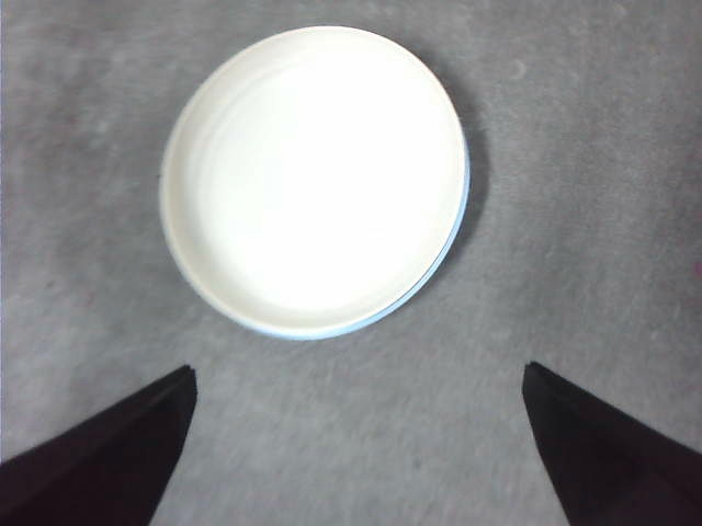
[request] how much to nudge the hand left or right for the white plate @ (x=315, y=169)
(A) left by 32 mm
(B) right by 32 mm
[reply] (A) left by 32 mm
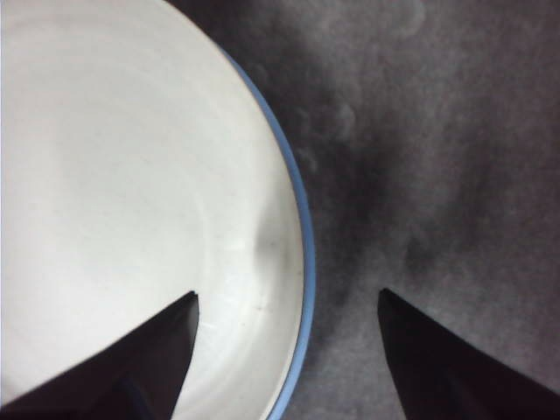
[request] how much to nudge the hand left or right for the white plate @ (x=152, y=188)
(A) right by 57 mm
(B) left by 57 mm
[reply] (B) left by 57 mm
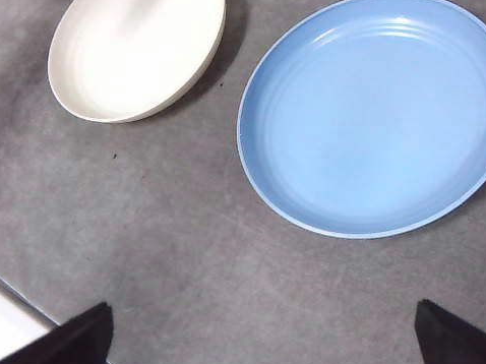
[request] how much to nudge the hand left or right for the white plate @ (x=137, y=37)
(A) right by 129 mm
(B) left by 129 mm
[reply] (B) left by 129 mm
